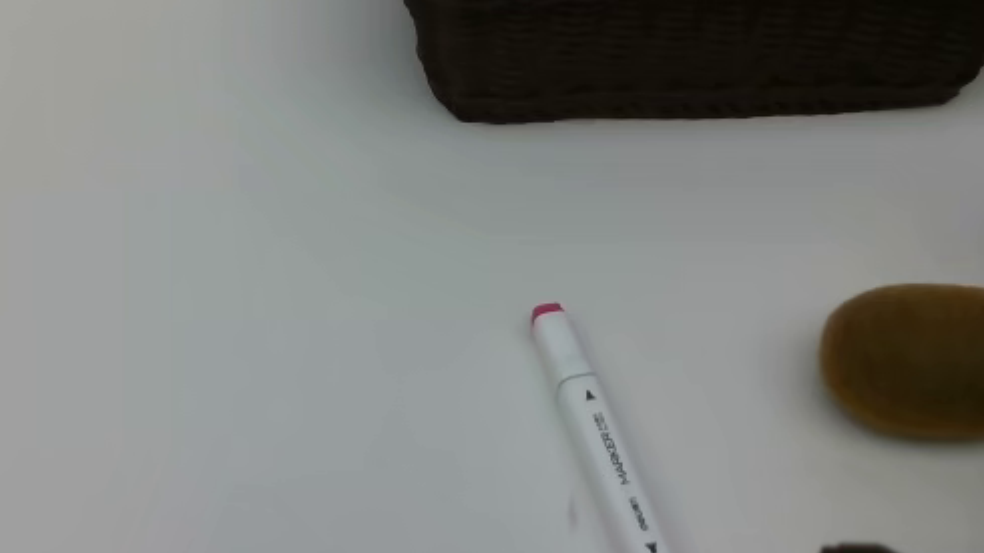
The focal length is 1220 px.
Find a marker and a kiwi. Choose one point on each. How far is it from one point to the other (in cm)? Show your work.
Marker: pixel (623, 499), depth: about 40.4 cm
Kiwi: pixel (918, 358), depth: about 42.9 cm
Gap across the image: about 11.7 cm
Depth gap = 42.9 - 40.4 = 2.5 cm
Total distance = sqrt(gap across the image^2 + depth gap^2) = sqrt(11.7^2 + 2.5^2) = 12.0 cm
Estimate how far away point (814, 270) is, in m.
0.493
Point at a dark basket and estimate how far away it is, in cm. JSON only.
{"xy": [683, 69], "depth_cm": 52.6}
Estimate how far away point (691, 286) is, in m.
0.487
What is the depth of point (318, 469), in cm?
42.9
